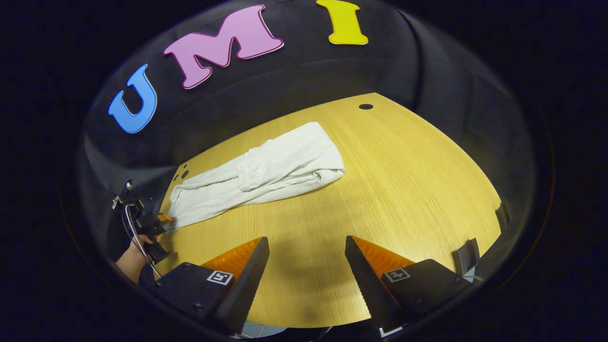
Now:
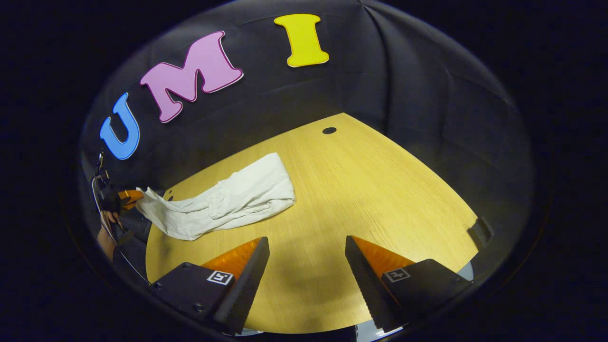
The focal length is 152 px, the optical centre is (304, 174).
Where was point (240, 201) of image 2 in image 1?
[281, 170]
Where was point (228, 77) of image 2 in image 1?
[267, 45]
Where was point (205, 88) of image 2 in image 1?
[240, 54]
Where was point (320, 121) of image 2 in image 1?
[354, 98]
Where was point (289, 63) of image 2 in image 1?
[330, 40]
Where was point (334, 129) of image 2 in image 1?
[370, 106]
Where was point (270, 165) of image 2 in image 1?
[313, 132]
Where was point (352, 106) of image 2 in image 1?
[385, 88]
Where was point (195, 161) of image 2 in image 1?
[217, 132]
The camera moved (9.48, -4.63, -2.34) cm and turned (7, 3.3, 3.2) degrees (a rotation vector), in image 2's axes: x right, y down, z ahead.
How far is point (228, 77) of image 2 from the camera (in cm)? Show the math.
Match in image 1: (267, 45)
Lens distortion: too large to triangulate
Estimated depth ≈ 36.1 cm
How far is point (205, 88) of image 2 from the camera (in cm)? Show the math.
Match in image 1: (240, 54)
Lens distortion: too large to triangulate
Estimated depth ≈ 35.6 cm
